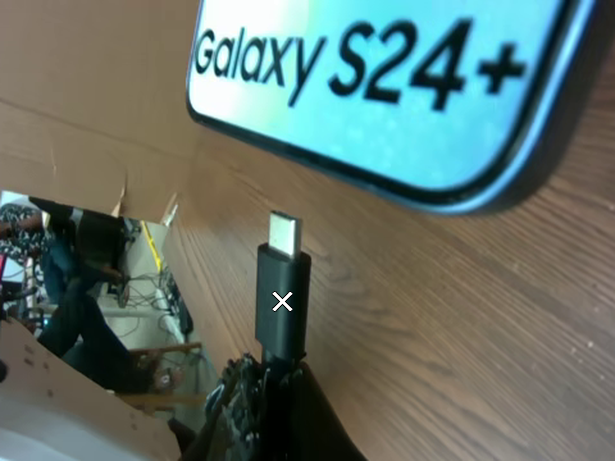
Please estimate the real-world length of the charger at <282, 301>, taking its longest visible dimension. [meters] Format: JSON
{"result_m": 0.030}
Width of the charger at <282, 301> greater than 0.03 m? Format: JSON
{"result": false}
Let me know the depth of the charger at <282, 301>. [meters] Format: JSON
{"result_m": 0.084}
